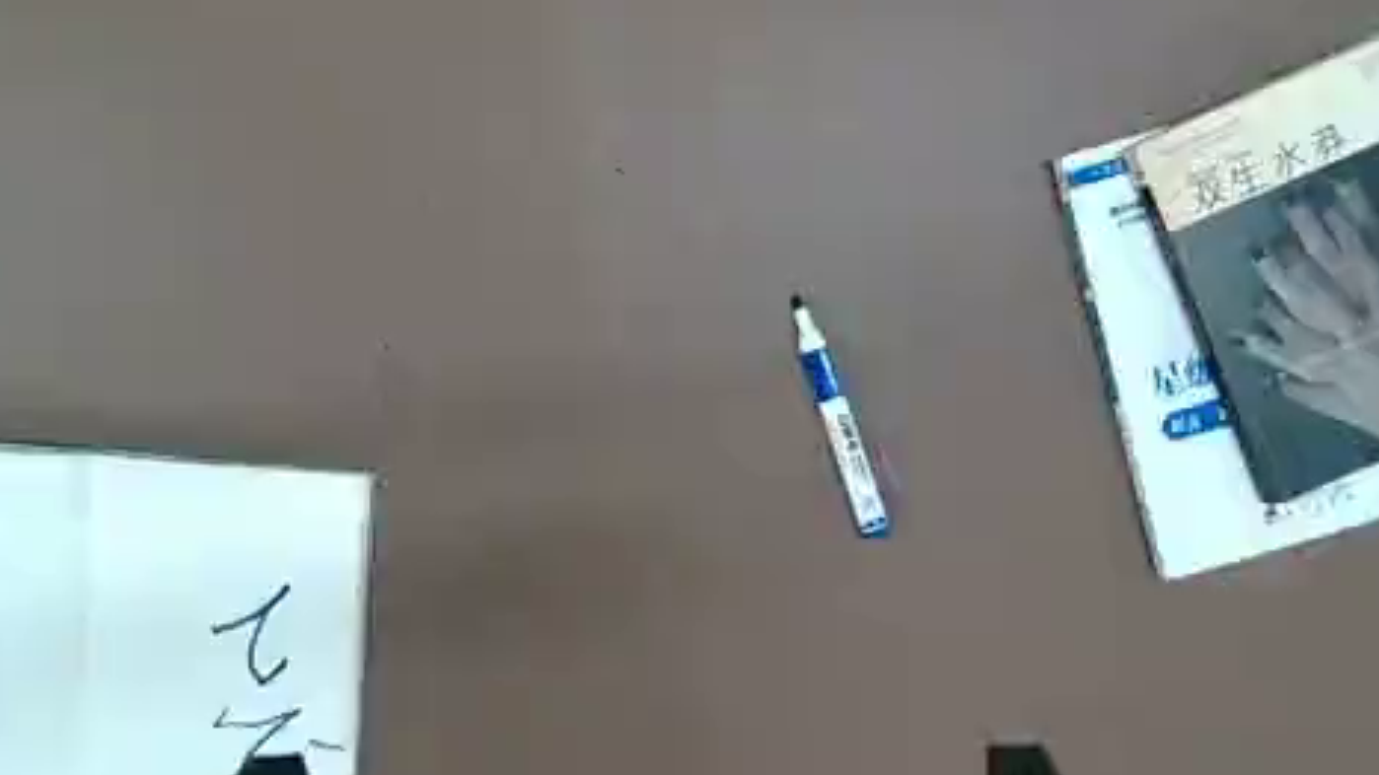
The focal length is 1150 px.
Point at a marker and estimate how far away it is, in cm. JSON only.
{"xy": [841, 424], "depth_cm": 61.4}
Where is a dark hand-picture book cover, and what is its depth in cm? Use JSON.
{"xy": [1327, 208], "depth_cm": 59.4}
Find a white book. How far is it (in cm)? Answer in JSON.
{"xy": [63, 637], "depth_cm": 60.7}
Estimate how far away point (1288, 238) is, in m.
0.596
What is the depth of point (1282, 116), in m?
0.589
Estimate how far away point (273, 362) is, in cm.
61.0
